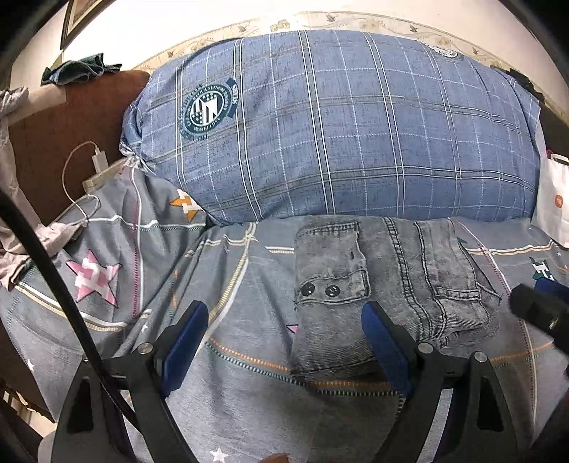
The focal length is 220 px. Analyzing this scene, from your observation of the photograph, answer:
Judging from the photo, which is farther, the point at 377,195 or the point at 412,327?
the point at 377,195

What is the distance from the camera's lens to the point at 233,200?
0.467 meters

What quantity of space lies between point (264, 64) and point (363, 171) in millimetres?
325

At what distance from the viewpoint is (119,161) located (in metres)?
0.462

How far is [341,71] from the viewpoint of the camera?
347 millimetres

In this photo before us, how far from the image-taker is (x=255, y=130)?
0.408 metres

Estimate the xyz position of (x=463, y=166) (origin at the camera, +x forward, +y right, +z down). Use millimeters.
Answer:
(352, 413, -177)

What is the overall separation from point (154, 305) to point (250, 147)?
348 millimetres

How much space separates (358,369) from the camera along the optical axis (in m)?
0.164

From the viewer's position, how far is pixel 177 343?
7.5 cm

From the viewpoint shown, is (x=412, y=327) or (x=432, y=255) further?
(x=432, y=255)

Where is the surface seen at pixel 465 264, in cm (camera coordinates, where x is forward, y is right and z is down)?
(19.4, 21.6, 2.5)

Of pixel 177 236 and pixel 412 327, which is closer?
pixel 412 327

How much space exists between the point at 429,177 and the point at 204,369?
1.703ft

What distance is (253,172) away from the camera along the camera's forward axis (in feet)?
1.423

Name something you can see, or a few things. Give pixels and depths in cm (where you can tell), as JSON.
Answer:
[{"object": "white paper bag", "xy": [551, 206]}, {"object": "patterned grey bedsheet", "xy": [221, 385], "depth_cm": 17.9}, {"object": "big blue plaid pillow", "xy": [338, 124], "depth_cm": 38.3}, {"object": "brown headboard", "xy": [71, 118]}]

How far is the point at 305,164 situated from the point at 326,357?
35.3 centimetres

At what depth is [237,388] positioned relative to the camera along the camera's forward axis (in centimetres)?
17.7
